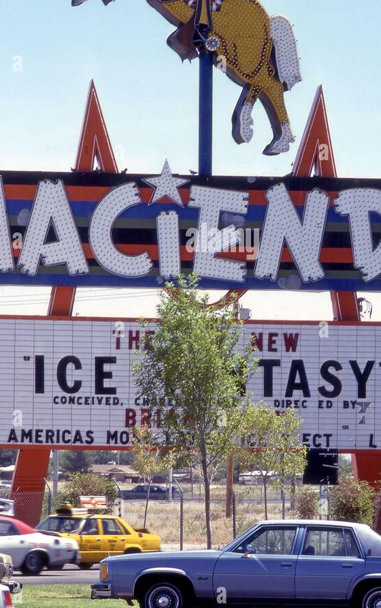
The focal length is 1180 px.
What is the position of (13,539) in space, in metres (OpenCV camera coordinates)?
(-4.09, 5.43, 27.65)

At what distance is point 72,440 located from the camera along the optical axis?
115 feet

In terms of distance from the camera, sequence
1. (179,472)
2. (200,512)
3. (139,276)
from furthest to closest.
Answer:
(200,512) → (139,276) → (179,472)

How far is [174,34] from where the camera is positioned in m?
34.8

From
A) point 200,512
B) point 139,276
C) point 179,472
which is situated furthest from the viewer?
point 200,512

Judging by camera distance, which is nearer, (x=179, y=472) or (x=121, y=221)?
(x=179, y=472)

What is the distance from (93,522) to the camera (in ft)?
97.9

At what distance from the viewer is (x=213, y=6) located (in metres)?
34.9

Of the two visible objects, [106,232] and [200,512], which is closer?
[106,232]

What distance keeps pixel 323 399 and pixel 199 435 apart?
10676mm

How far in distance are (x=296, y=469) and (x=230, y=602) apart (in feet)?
60.0

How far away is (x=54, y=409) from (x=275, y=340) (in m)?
6.80

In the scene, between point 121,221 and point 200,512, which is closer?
point 121,221

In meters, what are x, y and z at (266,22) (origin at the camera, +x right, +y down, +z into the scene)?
(2.28, -8.46, 35.34)

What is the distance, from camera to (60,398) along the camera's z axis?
34981mm

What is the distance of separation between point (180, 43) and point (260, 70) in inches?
99.4

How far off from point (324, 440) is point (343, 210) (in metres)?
6.83

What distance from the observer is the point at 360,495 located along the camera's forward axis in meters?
35.1

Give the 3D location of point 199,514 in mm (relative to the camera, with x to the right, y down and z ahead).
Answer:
(417, 10167, 57667)

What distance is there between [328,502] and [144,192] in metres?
10.8

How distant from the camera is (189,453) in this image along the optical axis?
2573cm

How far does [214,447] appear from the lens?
2511 centimetres

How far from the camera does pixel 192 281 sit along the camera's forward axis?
87.9 ft
